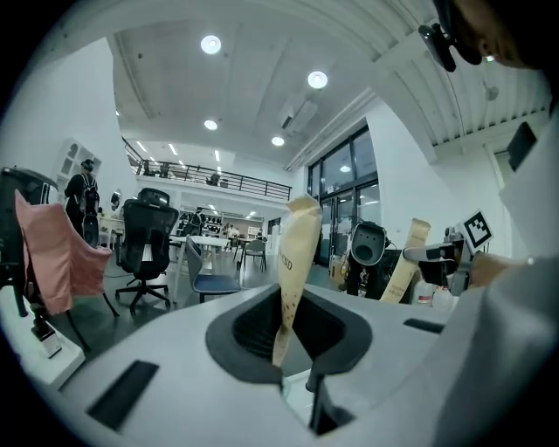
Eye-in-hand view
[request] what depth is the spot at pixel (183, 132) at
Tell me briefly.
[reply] Somewhere near 4.64 metres.
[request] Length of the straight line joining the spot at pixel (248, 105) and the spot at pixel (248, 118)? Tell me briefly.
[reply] Close to 0.60 metres.
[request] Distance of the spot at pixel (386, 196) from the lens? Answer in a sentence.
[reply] The depth is 2.37 metres.
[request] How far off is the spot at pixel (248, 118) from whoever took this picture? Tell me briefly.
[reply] 4.53 metres, roughly.
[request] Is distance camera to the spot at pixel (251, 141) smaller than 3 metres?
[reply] no
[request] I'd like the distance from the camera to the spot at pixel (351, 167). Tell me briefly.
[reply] Somewhere near 3.66 metres.
